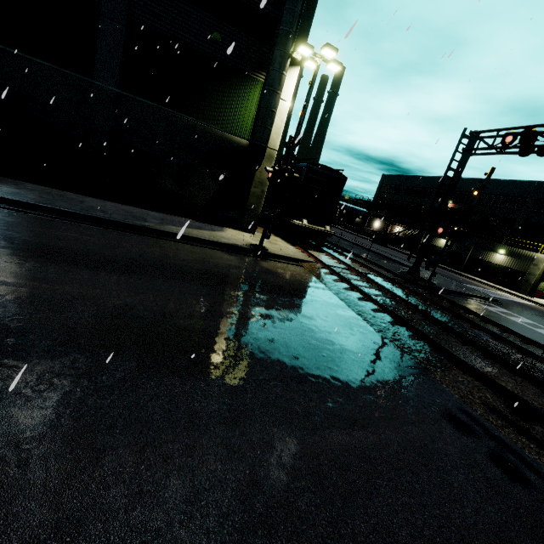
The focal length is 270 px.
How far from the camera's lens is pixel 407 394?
5.20 meters

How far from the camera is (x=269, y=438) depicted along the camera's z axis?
338 cm

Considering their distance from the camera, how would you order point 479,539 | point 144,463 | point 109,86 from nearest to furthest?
1. point 144,463
2. point 479,539
3. point 109,86

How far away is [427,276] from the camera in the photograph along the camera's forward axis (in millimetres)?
21609

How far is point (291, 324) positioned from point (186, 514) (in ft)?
14.9

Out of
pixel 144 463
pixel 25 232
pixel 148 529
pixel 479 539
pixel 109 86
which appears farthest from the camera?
pixel 109 86

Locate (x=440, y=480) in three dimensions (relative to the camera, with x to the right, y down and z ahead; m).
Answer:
(2.18, 2.70, 3.52)

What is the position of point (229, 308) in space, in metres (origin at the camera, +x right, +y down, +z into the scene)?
(-1.02, 0.87, 6.57)

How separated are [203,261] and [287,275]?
11.0ft

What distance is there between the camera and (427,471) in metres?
3.60

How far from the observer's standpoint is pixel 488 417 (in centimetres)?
520

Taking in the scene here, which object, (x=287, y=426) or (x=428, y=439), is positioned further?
(x=428, y=439)

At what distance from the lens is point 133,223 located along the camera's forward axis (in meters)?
10.6

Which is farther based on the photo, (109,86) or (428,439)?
(109,86)

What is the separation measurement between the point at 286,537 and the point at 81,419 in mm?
2377

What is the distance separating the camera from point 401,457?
3691mm

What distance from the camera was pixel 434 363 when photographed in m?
6.75

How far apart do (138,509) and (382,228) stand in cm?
6860

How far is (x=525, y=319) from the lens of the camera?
17422 mm

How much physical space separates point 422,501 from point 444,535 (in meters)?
0.32

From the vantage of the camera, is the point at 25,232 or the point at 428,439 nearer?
the point at 428,439

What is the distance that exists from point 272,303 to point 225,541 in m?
5.57

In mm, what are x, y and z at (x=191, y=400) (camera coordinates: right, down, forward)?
(-1060, 1700, 3590)
